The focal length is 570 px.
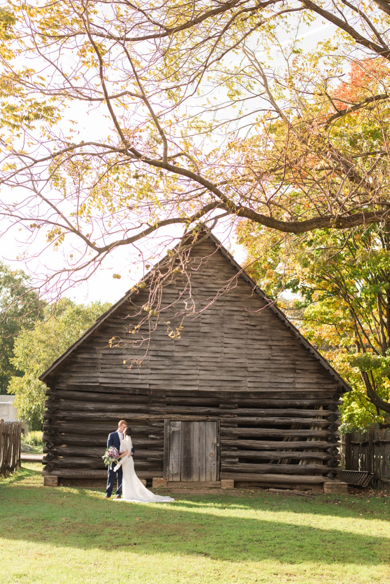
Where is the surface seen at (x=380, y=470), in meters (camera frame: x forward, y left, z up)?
(18.12, -5.85, -5.65)

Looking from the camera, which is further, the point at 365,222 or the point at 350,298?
the point at 350,298

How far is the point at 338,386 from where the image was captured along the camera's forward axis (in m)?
16.7

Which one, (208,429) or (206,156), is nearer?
(206,156)

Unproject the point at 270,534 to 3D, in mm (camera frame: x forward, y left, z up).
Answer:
(10062, -1323, -4255)

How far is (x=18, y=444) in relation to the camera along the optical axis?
808 inches

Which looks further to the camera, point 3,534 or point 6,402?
point 6,402

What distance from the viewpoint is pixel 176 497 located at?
14555mm

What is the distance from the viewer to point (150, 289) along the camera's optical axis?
7.55 meters

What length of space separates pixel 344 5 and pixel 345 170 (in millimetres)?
3564

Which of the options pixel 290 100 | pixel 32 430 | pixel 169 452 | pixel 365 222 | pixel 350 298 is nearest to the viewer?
pixel 365 222

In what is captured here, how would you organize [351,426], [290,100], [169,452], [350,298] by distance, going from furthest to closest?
[351,426] → [350,298] → [169,452] → [290,100]

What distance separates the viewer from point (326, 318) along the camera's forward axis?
20875 mm

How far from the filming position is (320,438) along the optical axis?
17.1m

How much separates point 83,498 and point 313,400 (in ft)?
23.4

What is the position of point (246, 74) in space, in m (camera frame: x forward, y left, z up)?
(10.96, -0.98, 4.15)

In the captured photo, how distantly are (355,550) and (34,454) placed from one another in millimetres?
23323

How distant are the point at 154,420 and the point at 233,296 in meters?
4.29

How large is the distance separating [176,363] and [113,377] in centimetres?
182

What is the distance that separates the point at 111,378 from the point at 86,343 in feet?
4.07

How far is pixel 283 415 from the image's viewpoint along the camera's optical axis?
17.1 meters

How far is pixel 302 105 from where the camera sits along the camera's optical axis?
8.94 meters

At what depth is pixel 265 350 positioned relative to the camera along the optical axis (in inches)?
663
